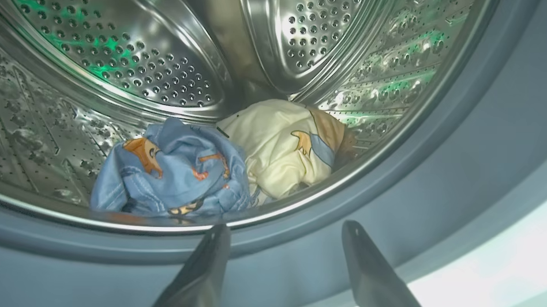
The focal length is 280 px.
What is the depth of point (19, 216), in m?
0.16
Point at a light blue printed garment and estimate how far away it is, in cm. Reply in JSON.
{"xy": [172, 173], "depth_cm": 22.7}
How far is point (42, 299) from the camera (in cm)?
13.4
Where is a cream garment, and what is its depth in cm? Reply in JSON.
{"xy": [287, 135], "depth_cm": 31.6}
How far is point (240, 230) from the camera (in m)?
0.22
